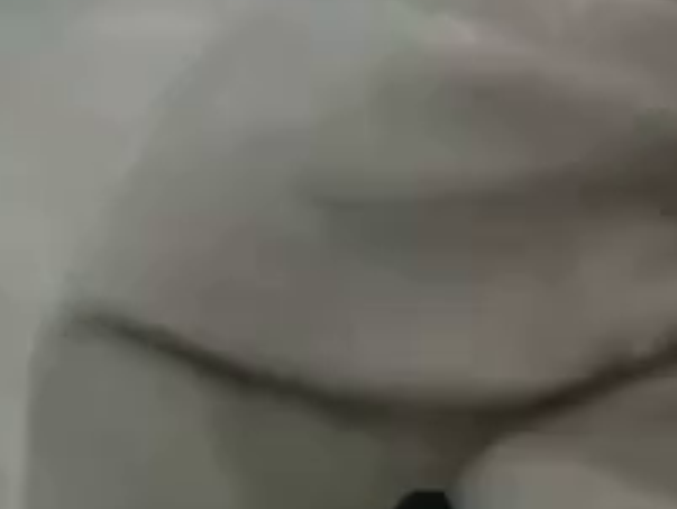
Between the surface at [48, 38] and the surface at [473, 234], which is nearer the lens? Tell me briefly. The surface at [473, 234] is closer.
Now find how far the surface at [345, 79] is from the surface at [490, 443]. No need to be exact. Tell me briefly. I get 5 cm.
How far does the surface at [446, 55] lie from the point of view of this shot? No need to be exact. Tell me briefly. The depth is 14 cm.
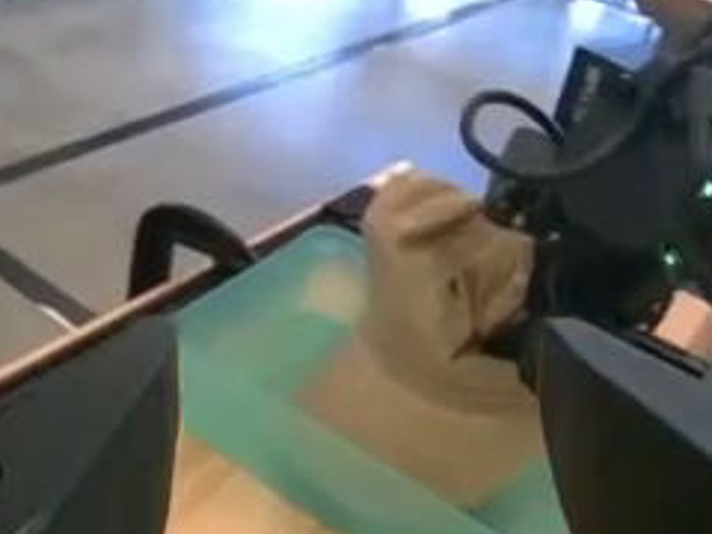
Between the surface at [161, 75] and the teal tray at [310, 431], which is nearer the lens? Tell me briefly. The teal tray at [310, 431] is closer.
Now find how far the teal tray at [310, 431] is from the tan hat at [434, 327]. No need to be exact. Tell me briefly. I get 9 cm.
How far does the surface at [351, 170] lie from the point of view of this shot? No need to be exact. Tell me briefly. The depth is 267 cm.
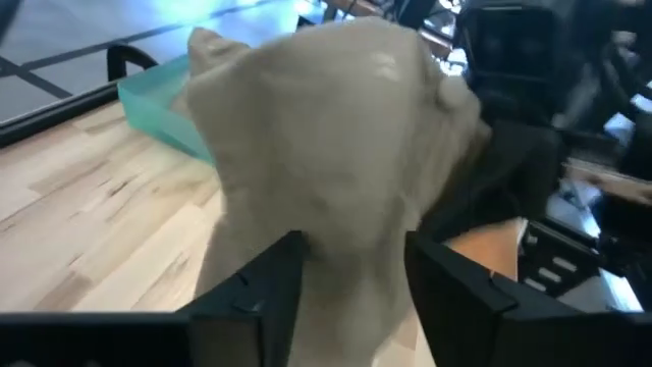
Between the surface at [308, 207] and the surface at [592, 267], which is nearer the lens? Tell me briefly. The surface at [308, 207] is closer.
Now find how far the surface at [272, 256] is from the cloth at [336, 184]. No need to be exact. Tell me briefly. I get 4 cm.
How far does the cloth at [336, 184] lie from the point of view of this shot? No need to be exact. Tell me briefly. The depth is 12 cm.
